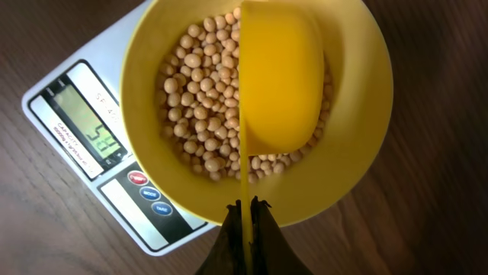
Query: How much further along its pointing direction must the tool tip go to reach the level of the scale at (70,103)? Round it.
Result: That'd be 0.09 m.
